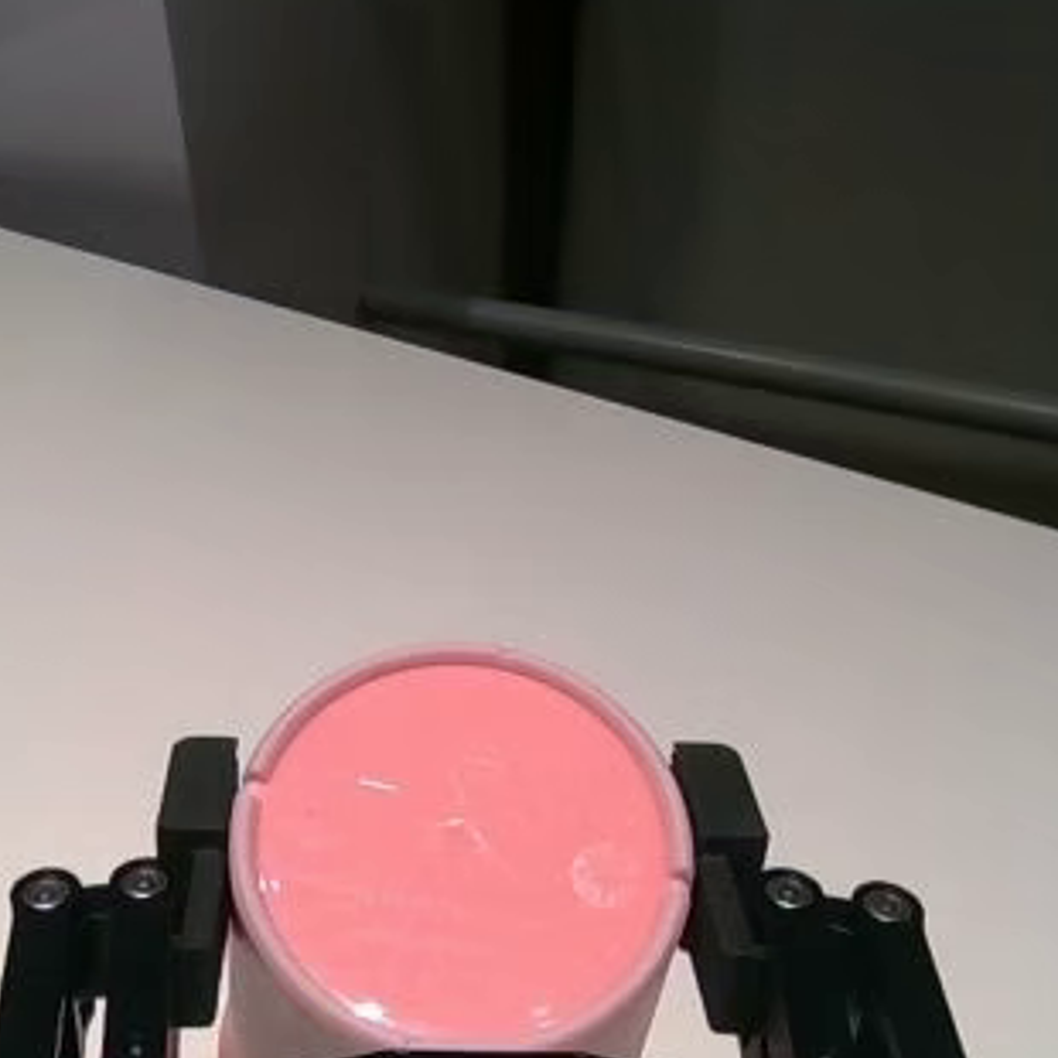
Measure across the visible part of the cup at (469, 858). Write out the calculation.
Actual size ≈ 5.3 cm
Opposite edges: (230, 870), (690, 847)
Size in the image = √((690 - 230)² + (870 - 847)²) = 461 px
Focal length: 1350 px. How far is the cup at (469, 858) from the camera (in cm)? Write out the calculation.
Distance from the camera = focal length × actual size / size in the image = 1350 × 5.3 / 461 = 15.5 cm
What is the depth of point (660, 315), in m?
0.97
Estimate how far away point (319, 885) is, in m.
0.15
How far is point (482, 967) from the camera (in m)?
0.15
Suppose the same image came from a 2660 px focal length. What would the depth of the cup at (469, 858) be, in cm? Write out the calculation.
Distance from the camera = focal length × actual size / size in the image = 2660 × 5.3 / 461 = 30.6 cm
